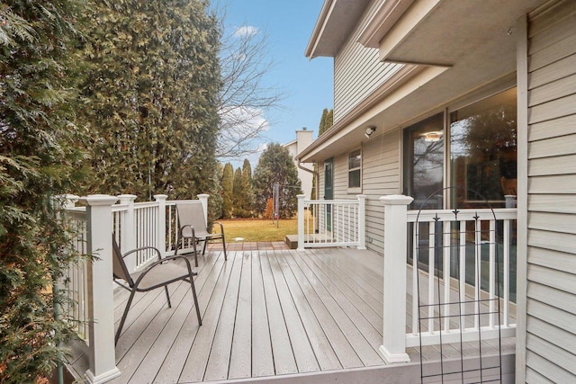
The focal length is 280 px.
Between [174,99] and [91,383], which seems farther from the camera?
[174,99]

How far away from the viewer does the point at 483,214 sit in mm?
2010

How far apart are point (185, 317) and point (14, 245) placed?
5.08 ft

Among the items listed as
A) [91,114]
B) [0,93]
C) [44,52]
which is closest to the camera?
[0,93]

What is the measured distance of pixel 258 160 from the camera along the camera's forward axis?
1442cm

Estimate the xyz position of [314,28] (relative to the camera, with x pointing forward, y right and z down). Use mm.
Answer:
(6984, 667, -4113)

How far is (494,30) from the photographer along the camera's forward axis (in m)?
1.91

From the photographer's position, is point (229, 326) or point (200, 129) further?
point (200, 129)

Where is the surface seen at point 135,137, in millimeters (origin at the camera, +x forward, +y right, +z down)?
(4562, -2502, -900)

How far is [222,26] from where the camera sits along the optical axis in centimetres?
767

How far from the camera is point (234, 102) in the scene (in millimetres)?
8516

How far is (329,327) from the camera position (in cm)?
229

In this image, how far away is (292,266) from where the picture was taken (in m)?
4.18

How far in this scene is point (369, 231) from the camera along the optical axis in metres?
5.44

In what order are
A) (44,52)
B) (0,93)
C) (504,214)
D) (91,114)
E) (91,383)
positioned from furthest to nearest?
(91,114) > (504,214) > (91,383) > (44,52) > (0,93)

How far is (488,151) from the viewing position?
2.73 meters

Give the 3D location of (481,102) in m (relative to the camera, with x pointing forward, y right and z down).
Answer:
(2.85, 1.98, -0.91)

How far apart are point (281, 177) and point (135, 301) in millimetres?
11673

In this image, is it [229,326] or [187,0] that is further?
[187,0]

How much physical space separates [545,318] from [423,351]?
30.0 inches

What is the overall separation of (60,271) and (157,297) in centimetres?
167

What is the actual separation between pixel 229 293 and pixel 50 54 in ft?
8.34

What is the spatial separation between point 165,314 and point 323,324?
1452 mm
